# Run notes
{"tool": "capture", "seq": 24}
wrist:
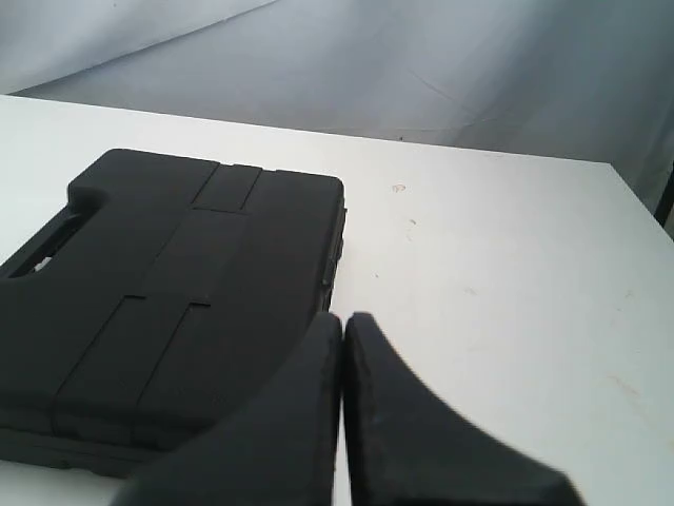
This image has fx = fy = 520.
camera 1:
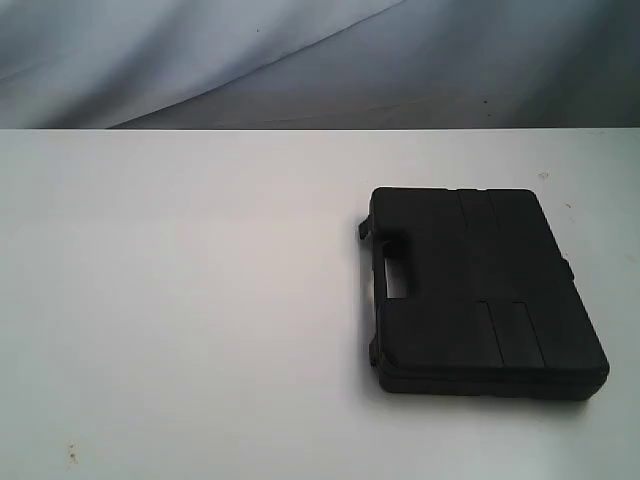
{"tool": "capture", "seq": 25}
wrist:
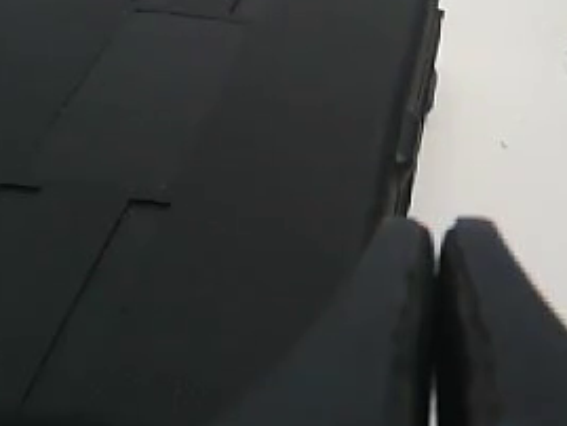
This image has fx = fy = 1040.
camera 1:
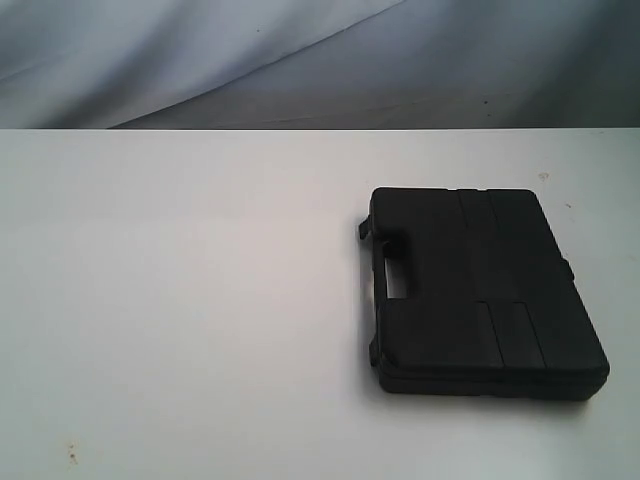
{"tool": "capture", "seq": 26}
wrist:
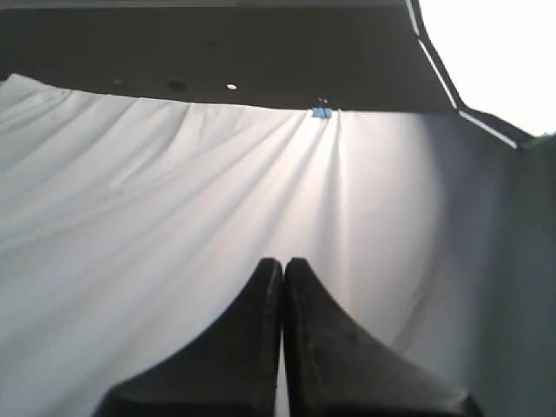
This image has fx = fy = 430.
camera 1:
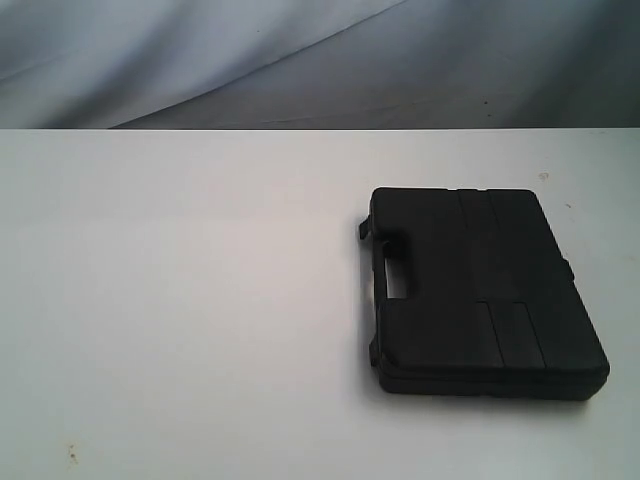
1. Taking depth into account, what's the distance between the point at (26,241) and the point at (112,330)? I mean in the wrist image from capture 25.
about 4.1 cm
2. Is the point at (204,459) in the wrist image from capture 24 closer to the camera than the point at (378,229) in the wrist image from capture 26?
yes
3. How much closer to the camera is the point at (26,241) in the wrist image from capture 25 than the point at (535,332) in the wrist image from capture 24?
9.6 cm
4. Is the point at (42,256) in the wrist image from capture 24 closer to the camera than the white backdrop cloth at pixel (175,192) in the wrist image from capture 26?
yes
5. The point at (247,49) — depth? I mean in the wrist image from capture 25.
about 36.9 cm
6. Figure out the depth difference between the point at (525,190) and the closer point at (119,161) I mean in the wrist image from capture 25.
about 8.0 cm
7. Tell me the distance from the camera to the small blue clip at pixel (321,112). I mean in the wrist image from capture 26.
about 106.0 cm
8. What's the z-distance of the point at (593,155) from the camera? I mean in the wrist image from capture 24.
about 100.2 cm
